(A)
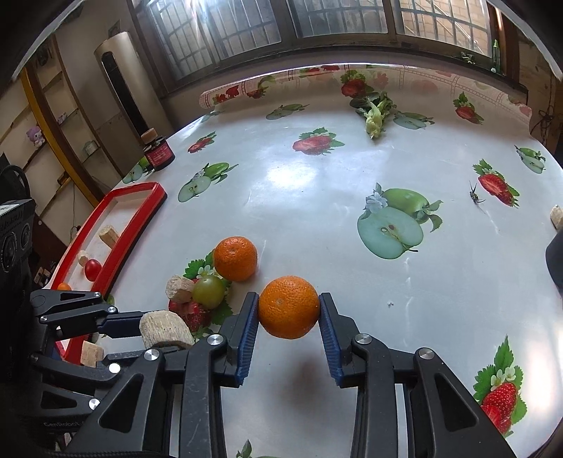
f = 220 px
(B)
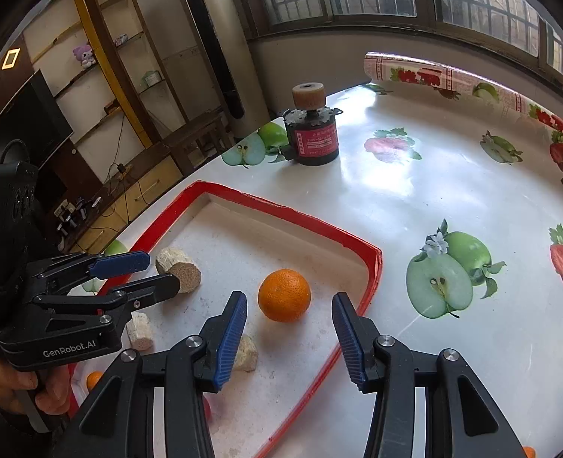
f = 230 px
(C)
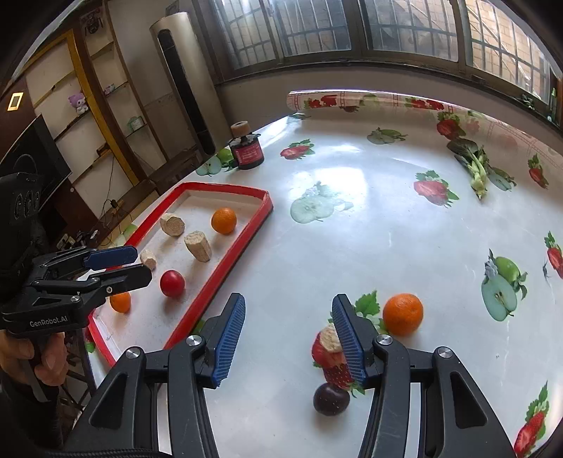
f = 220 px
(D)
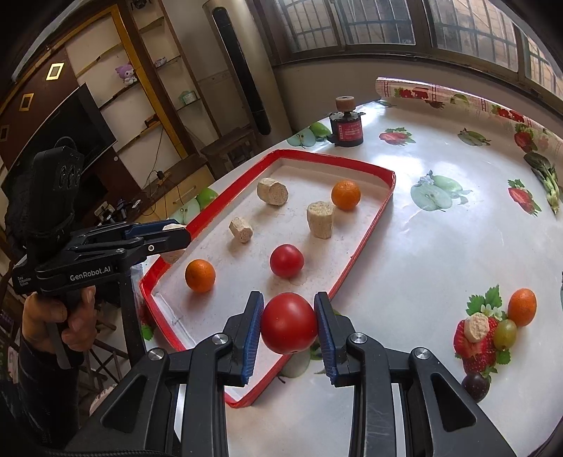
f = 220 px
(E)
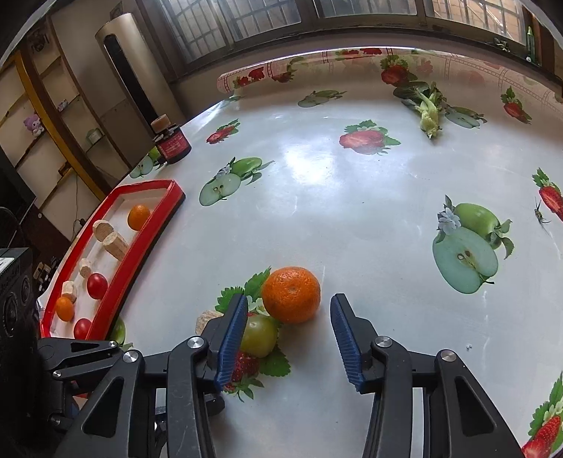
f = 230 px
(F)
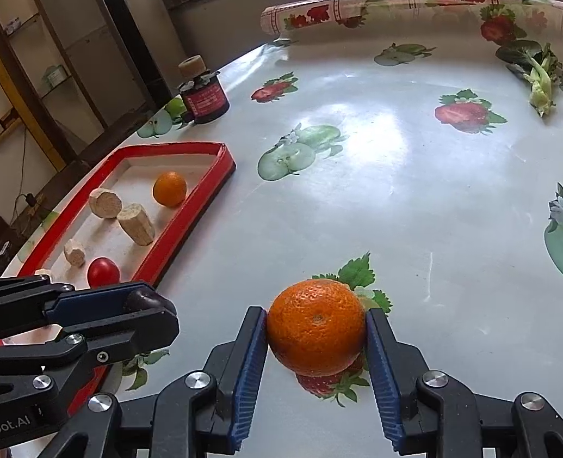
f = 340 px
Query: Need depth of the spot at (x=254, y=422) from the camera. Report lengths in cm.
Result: 16.9
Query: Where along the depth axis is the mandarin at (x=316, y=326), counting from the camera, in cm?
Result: 10.6
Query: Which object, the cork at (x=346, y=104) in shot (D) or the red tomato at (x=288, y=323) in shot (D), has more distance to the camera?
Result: cork
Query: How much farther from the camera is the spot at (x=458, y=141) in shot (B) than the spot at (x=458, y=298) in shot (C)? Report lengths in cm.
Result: 7.3
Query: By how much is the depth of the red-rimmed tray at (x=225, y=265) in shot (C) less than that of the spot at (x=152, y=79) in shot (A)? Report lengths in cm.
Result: 105.7
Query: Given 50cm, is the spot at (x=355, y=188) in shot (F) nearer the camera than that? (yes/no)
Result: yes
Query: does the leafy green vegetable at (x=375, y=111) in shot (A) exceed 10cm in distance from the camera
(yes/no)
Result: yes
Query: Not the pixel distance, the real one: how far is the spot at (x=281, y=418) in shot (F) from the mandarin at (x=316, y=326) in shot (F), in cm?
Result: 9.6
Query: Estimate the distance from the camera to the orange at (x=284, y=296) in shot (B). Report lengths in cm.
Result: 13.6
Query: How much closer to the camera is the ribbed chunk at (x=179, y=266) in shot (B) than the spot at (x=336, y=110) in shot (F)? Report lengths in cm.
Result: 18.7
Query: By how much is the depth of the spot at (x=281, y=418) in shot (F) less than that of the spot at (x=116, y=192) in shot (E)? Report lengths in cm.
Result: 18.2
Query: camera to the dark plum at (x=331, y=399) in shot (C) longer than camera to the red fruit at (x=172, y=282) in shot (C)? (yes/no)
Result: no
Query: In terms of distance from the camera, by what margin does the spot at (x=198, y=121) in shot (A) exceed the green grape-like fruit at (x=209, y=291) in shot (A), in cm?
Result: 36.1
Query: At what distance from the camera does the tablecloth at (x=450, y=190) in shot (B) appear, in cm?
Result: 19.0
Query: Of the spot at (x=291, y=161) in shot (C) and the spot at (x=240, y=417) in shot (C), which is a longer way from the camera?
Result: spot at (x=291, y=161) in shot (C)
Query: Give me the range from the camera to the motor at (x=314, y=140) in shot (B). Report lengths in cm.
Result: 23.3
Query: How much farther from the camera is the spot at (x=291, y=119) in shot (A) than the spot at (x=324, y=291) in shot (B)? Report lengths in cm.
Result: 21.3
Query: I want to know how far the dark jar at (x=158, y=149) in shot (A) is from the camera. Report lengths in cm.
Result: 36.5
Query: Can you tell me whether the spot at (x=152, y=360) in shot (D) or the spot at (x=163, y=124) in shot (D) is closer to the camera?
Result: spot at (x=152, y=360) in shot (D)
